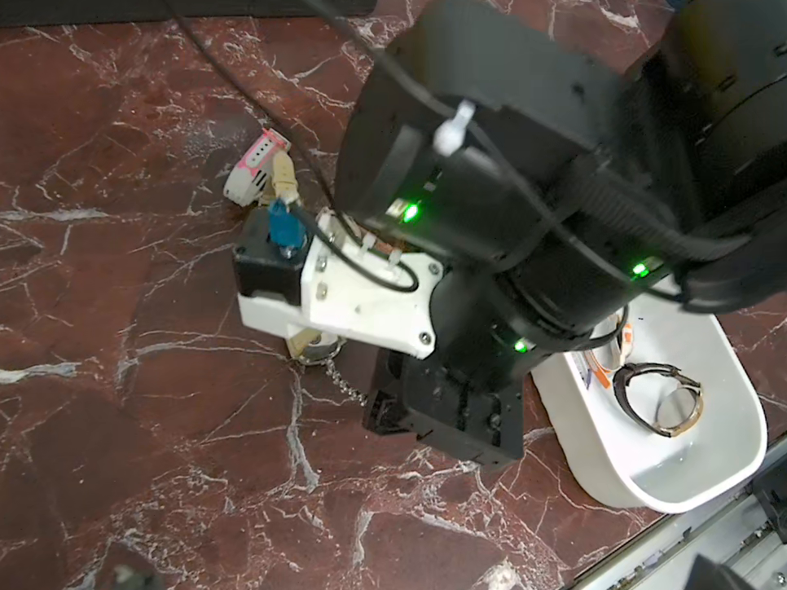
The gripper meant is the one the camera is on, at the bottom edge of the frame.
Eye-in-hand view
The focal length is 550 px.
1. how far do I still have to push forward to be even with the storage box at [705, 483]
About 23.4 centimeters.
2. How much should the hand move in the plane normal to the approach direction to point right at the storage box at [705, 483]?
Right 20.8 centimeters, then down 22.0 centimeters.
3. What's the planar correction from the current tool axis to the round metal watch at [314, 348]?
Left 7.8 centimeters, then down 12.6 centimeters.
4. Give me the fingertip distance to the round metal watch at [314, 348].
About 30.0 centimeters.
